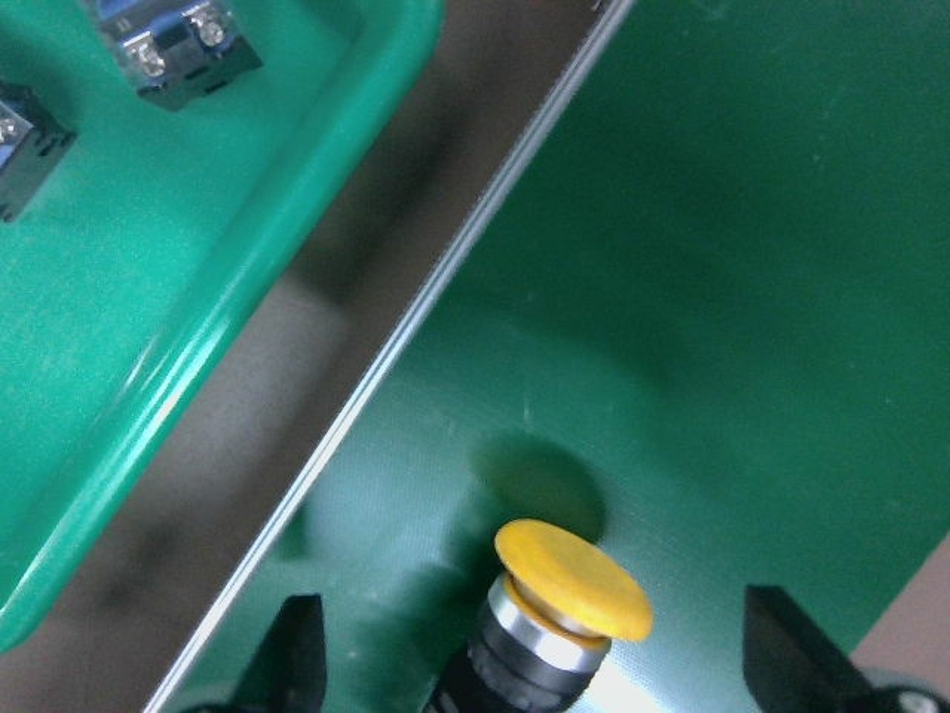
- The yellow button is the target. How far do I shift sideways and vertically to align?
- right by 0.5 cm, up by 1.2 cm
